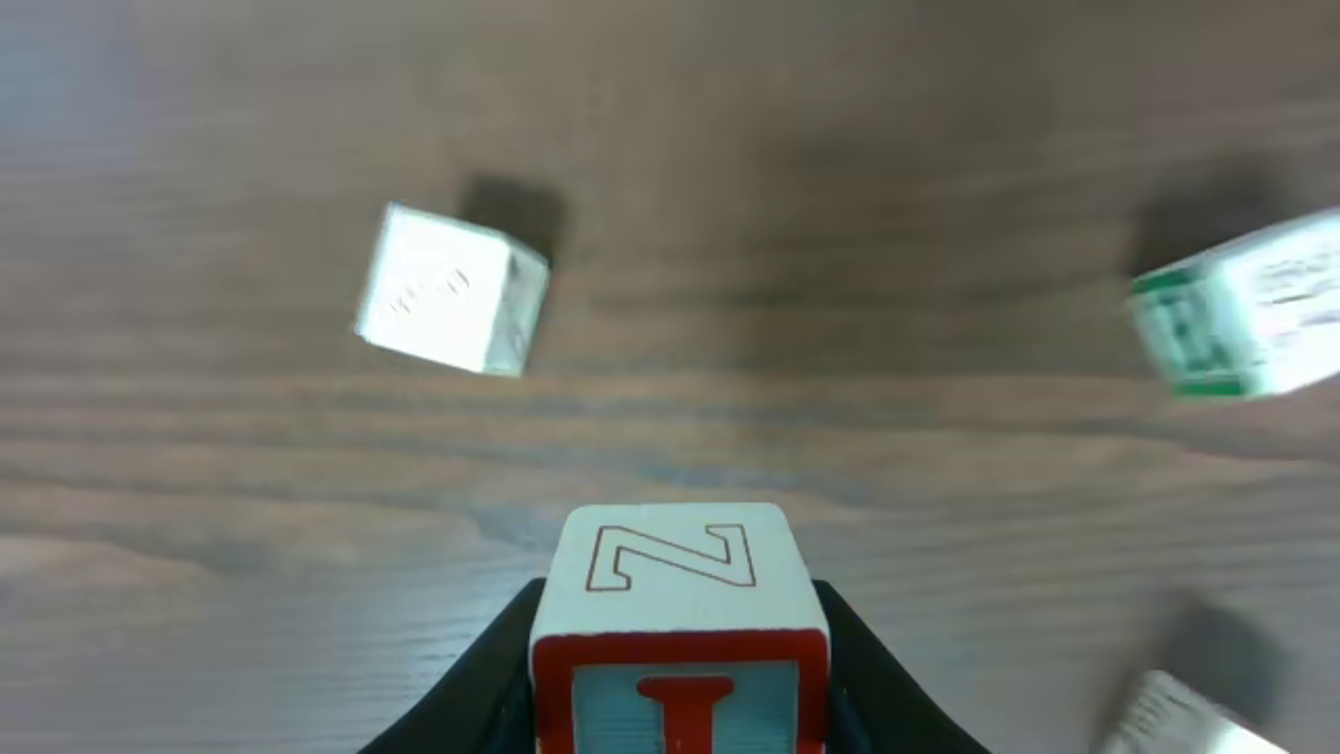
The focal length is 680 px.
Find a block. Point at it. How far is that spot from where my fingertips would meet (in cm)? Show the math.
Where the fingertips would meet: at (669, 618), depth ≈ 9.5 cm
Block: at (681, 627), depth ≈ 6.5 cm
Forward = object depth - fingertip depth = 6.5 - 9.5 = -3.0 cm
Right of the fingertips ≈ 0.1 cm
Down from the fingertips ≈ -1.0 cm
Total distance = √(forward² + right² + down²) = √((-3.0)² + 0.1² + (-1.0)²) = 3.2 cm
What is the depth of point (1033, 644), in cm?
16.7
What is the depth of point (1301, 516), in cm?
16.2
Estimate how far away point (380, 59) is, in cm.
19.1
